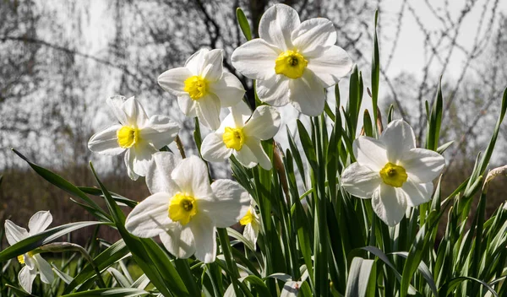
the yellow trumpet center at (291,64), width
From the image, the width of the yellow trumpet center at (291,64) is estimated at 2.3 cm.
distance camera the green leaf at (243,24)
The distance between the lens and the green leaf at (243,24) is 65.3 cm.
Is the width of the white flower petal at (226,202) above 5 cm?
No
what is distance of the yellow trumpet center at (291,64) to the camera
The yellow trumpet center at (291,64) sits 59.9 cm from the camera.
